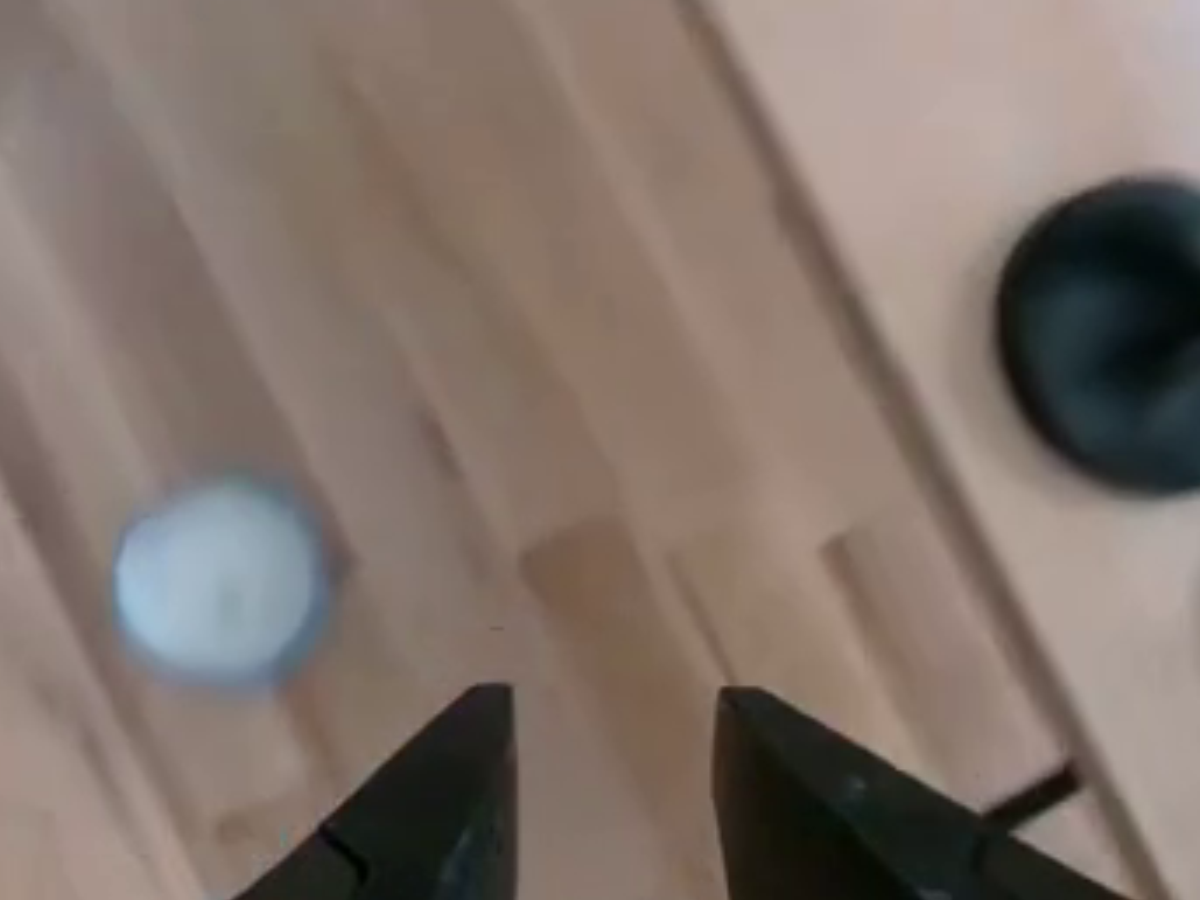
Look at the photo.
Operator: Before I do anything, I need to know how wide the white tealight at (x=218, y=562) is. No need to be exact.
Robot: 6 centimeters.
Operator: From where this photo was taken, how far away is the white tealight at (x=218, y=562)? No need to be exact.
Robot: 33 centimeters.
